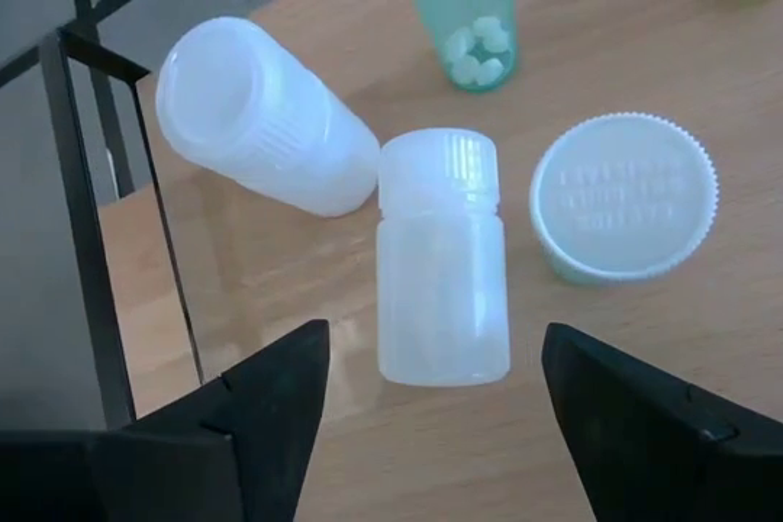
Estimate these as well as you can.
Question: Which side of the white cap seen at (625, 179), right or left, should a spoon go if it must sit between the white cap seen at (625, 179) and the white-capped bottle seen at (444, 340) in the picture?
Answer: left

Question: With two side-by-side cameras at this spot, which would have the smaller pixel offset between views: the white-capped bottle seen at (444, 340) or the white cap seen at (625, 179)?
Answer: the white-capped bottle

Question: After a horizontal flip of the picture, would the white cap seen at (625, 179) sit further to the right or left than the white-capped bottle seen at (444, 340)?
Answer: left

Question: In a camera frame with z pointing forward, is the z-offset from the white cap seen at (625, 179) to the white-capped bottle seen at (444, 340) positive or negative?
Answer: positive

